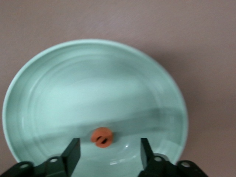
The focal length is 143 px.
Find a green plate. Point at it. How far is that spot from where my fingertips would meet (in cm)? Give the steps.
Where the fingertips would meet: pixel (110, 144), depth ~ 16.4 cm
Green plate: pixel (73, 81), depth ~ 15.8 cm
Forward = object depth - fingertip depth = 15.8 - 16.4 = -0.6 cm
Right of the fingertips ~ -4.0 cm
Down from the fingertips ~ -7.2 cm
Total distance = sqrt(forward**2 + right**2 + down**2) = sqrt((-0.6)**2 + (-4.0)**2 + (-7.2)**2) = 8.3 cm
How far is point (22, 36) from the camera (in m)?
0.151
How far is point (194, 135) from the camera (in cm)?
18.5
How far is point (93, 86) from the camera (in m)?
0.160
